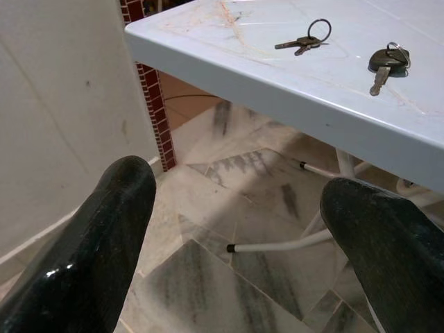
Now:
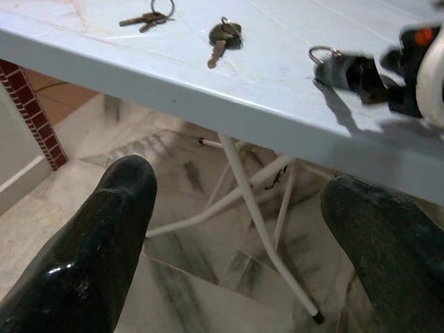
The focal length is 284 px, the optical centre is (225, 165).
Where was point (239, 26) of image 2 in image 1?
[408, 52]
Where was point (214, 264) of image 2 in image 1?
[300, 297]
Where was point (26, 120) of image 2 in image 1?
[153, 125]
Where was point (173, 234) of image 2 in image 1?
[262, 254]
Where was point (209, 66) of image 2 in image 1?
[372, 94]
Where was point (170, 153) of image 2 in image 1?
[269, 172]
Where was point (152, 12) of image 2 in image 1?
[308, 36]
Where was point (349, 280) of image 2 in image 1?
out of view
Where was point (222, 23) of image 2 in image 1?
[387, 48]
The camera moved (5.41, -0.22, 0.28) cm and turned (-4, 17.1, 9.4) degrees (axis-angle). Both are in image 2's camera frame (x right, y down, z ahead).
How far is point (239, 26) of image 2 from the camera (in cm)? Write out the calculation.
Match in image 1: (408, 52)
Lens distortion: small
Corrected for the turn = (408, 52) rotated by (4, -17.1, -9.4) degrees = (289, 24)
Shift in x = 289 - 239 = 50 px
Pixels from centre = 289 - 225 = 64 px
Depth = (focal length × move right - pixels from centre × move ahead) / shift = (284 × 5.41 - 64 × 0.28) / 50 = (1536.44 - 17.92) / 50 = 1518.52 / 50 = 30.4 cm
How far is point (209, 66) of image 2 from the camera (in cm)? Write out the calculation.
Match in image 1: (372, 94)
Lens distortion: small
Corrected for the turn = (372, 94) rotated by (4, -17.1, -9.4) degrees = (265, 65)
Shift in x = 265 - 209 = 56 px
Pixels from centre = 265 - 225 = 40 px
Depth = (focal length × move right - pixels from centre × move ahead) / shift = (284 × 5.41 - 40 × 0.28) / 56 = (1536.44 - 11.2) / 56 = 1525.24 / 56 = 27.2 cm
